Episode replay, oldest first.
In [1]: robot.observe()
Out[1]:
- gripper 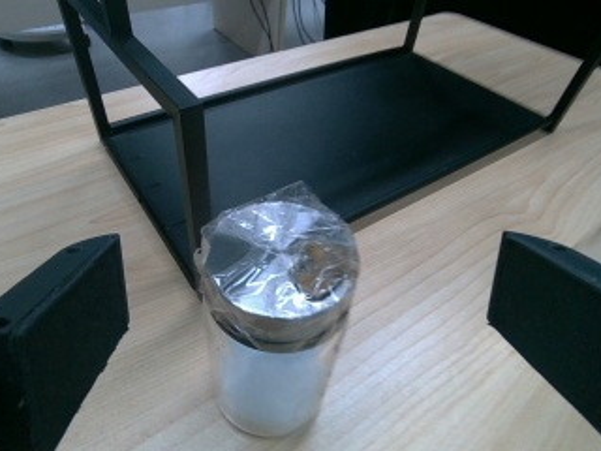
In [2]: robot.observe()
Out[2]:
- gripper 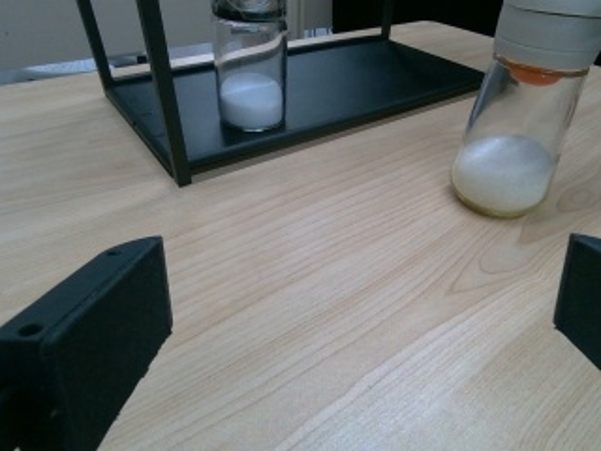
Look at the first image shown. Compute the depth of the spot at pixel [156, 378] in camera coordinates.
About 22.1 centimeters.
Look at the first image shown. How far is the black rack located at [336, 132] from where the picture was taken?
Maybe 39.2 centimeters.
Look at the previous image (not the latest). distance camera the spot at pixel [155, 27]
I'd say 231.8 centimeters.
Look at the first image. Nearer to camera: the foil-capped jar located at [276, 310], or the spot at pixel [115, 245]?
It's the spot at pixel [115, 245].
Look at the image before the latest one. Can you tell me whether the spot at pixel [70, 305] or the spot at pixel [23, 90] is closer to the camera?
The spot at pixel [70, 305] is the nearer one.
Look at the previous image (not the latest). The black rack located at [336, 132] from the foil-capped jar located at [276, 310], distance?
Looks like 28.5 centimeters.
